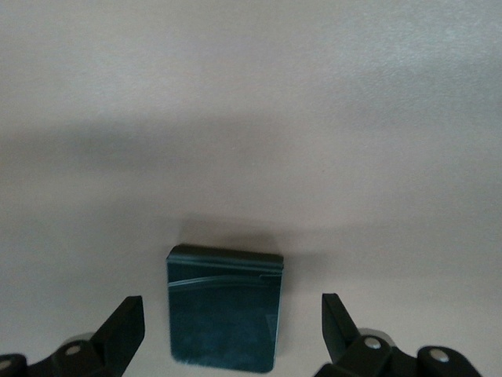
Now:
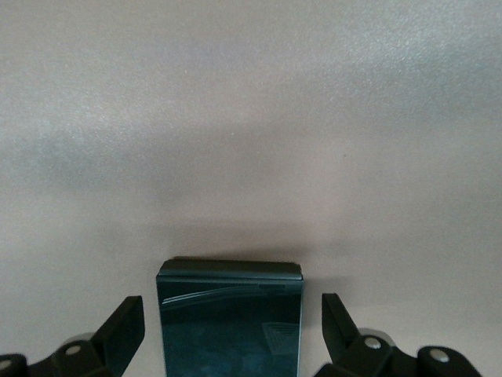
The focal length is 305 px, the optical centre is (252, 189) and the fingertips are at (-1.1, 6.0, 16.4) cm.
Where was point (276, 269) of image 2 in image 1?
[265, 257]
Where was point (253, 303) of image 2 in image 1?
[245, 285]
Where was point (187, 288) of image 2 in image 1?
[193, 271]
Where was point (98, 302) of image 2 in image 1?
[117, 277]
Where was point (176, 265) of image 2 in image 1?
[183, 250]
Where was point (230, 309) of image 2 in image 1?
[226, 290]
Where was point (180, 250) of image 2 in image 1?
[187, 237]
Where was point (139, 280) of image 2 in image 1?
[152, 260]
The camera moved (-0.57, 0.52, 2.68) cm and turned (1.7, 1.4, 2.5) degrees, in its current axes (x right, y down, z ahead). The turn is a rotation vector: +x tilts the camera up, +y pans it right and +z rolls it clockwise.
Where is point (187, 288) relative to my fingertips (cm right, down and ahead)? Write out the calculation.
Same point in image 1: (193, 271)
Lens distortion: small
Without the rotation = (193, 271) rotated by (-1.7, -1.4, -2.5) degrees = (189, 284)
Parallax in y = 284 - 288 = -4 px, too small to triangulate
Depth ≈ 14.4 cm
Right of the camera = (x - centre x) * depth / focal length = (187 - 252) * 14.4 / 305 = -3.1 cm
Down from the camera = (y - centre y) * depth / focal length = (288 - 189) * 14.4 / 305 = 4.7 cm
From the fingertips = (right, down, depth) - fingertips = (-3.1, 4.7, 14.4) - (-1.1, 6.0, 16.4) = (-2.0, -1.3, -2.0) cm
Between the fingers? maybe
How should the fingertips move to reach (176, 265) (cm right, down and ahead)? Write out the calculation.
Same point in image 1: (183, 250)
Lens distortion: small
Without the rotation = (183, 250) rotated by (-1.7, -1.4, -2.5) degrees = (178, 263)
Parallax in x = 178 - 176 = 2 px, too small to triangulate
Depth ≈ 15.3 cm
Right of the camera = (x - centre x) * depth / focal length = (176 - 252) * 15.3 / 305 = -3.8 cm
Down from the camera = (y - centre y) * depth / focal length = (265 - 189) * 15.3 / 305 = 3.8 cm
From the fingertips = (right, down, depth) - fingertips = (-3.8, 3.8, 15.3) - (-1.1, 6.0, 16.4) = (-2.7, -2.2, -1.1) cm
Between the fingers? no
